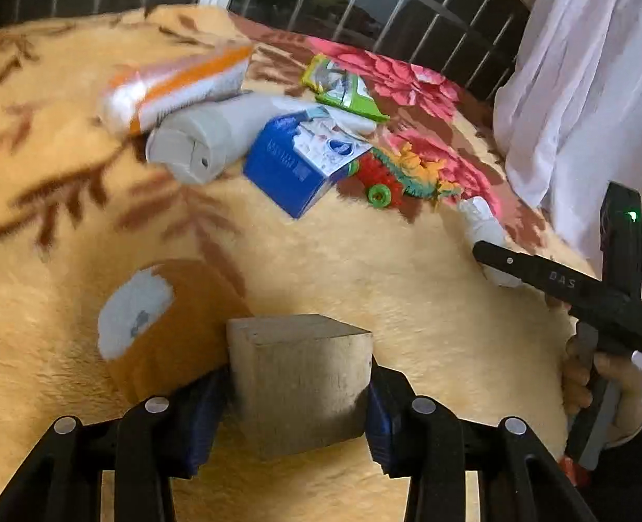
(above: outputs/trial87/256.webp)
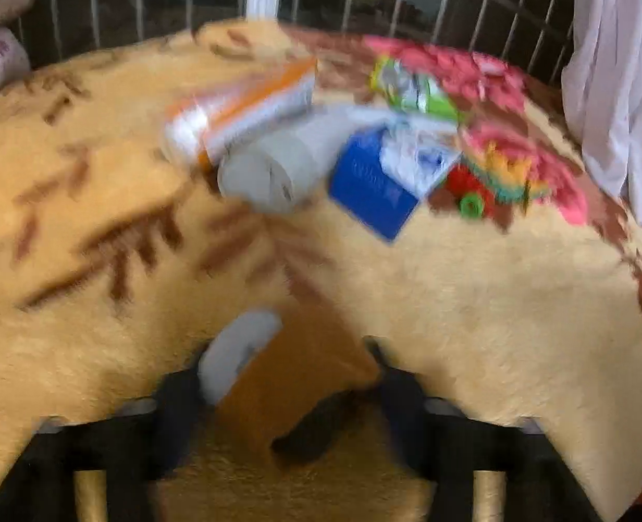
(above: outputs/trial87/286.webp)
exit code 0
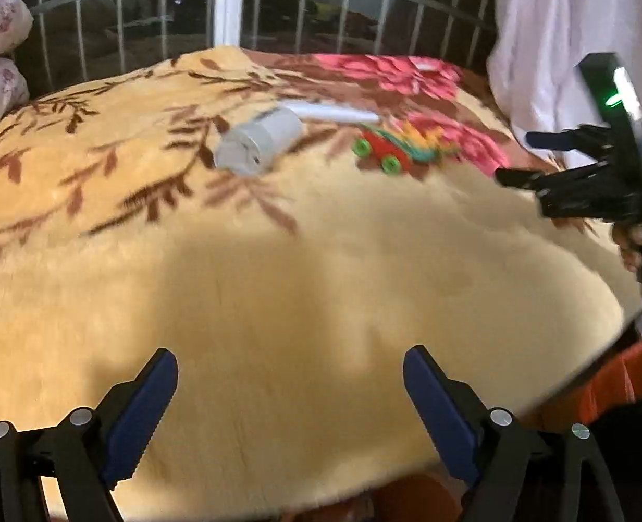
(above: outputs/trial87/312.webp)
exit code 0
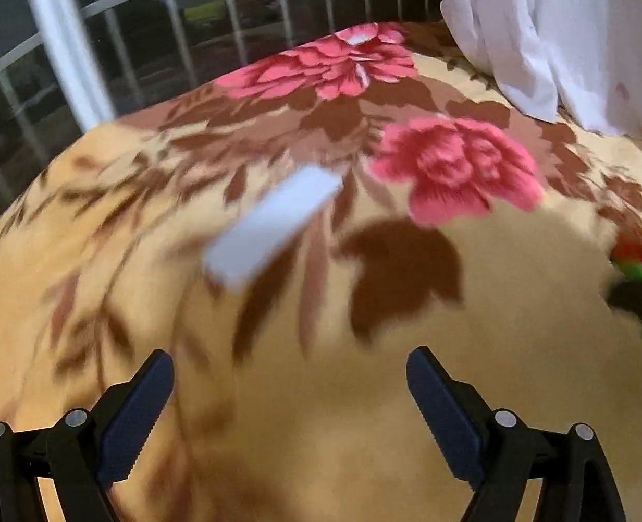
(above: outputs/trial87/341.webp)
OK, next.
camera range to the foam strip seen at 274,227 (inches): 8.2
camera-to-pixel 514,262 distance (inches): 8.4
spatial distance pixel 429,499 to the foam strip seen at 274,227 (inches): 7.2
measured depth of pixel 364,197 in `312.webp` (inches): 11.4
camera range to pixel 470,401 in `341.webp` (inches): 3.2
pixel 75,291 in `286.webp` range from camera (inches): 4.8
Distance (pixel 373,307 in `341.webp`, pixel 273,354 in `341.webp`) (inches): 2.7
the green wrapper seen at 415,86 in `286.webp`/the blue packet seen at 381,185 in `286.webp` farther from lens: green wrapper
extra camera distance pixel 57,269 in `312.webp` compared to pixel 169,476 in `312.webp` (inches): 1.9
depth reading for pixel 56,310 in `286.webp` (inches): 4.3
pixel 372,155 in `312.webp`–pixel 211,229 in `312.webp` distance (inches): 8.5
